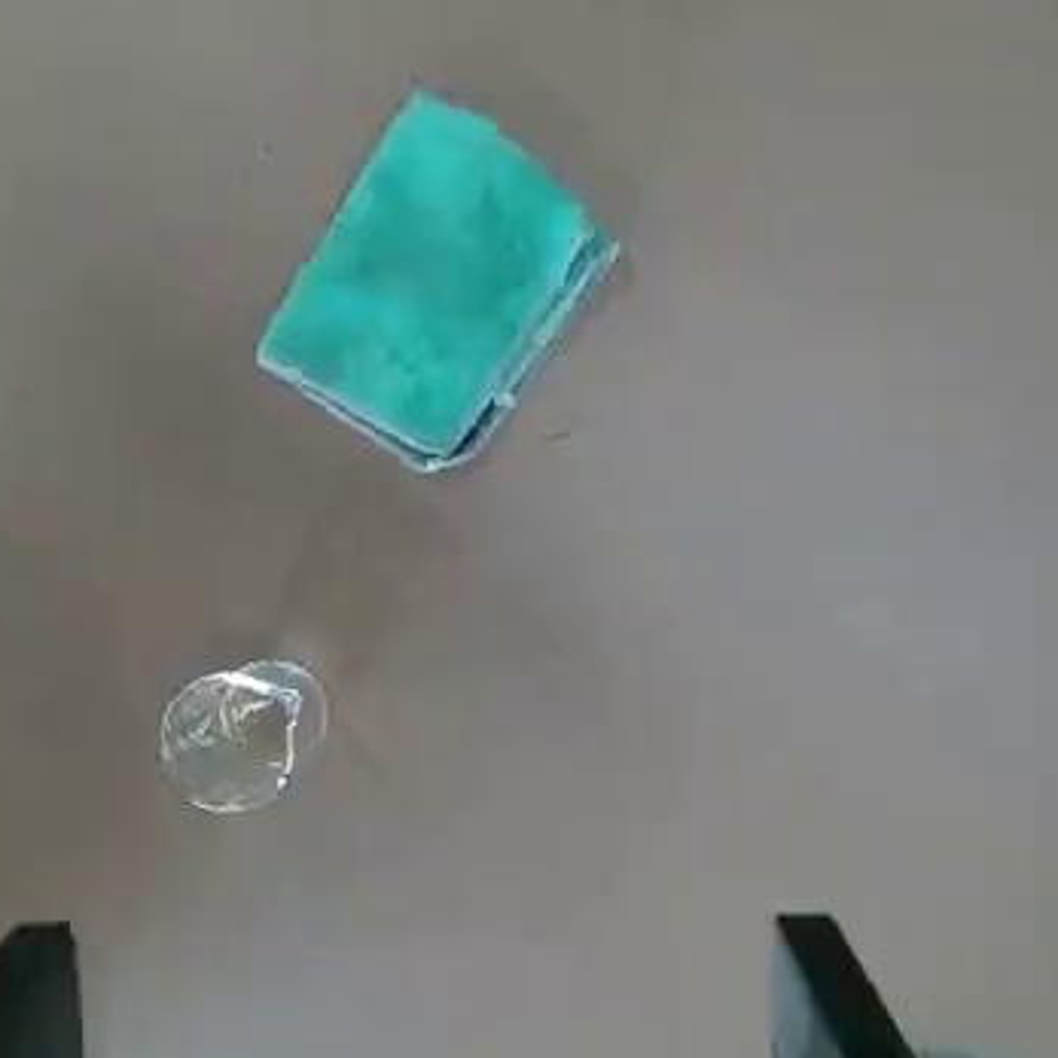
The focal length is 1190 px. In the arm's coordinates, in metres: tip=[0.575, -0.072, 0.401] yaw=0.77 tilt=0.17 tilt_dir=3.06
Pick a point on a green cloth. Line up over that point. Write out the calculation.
Green cloth: at (452, 263)
Where the gripper would land: (585, 638)
Offset right in the picture ≈ -0.056 m
Offset up in the picture ≈ 0.173 m
Picture right, in the arm's axes = (cos(yaw), sin(yaw)) = (cos(0.77), sin(0.77)) = (0.718, 0.696)
Picture up, in the arm's axes = (-sin(yaw), cos(yaw)) = (-0.696, 0.718)
Move = offset right · picture right + offset up · picture up = -0.056 · (0.718, 0.696) + 0.173 · (-0.696, 0.718) = (-0.161, 0.085) m
New position = tip + move = (0.575, -0.072) + (-0.161, 0.085) = (0.414, 0.013) m
Length of the move = √((-0.161)² + 0.085²) = 0.182 m
Lined up before moving (within 0.02 m)? 0.182 ≥ 0.02, so no
